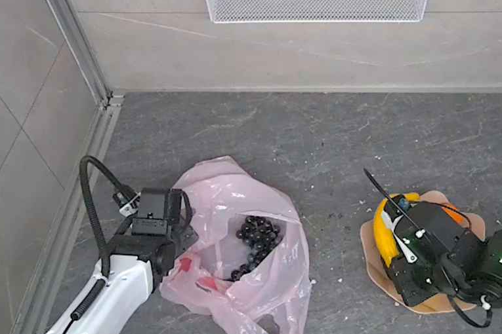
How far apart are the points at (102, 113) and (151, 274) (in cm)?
77.1
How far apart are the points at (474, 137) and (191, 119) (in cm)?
68.9
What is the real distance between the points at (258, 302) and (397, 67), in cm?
67.7
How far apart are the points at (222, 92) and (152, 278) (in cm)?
69.2
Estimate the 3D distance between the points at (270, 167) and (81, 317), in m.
0.629
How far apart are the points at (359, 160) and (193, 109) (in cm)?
43.3
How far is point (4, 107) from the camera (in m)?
0.884
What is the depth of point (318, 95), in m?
1.225
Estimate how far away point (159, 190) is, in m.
0.684
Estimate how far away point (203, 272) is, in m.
0.837
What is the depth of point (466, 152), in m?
1.114
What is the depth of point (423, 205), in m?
0.605
